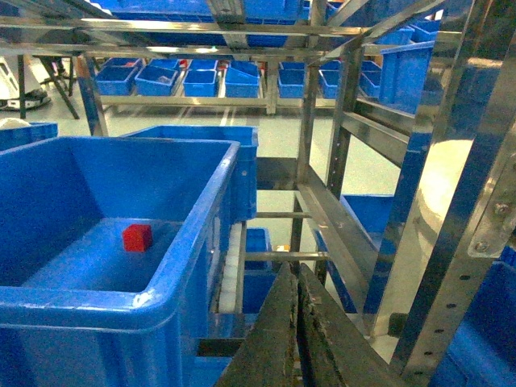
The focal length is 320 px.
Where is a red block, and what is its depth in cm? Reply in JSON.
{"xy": [137, 237], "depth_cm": 53.7}
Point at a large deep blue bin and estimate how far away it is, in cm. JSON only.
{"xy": [95, 314], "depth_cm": 17.0}
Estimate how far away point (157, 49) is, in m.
0.731
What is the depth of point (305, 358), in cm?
8.4
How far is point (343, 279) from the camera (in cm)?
52.7
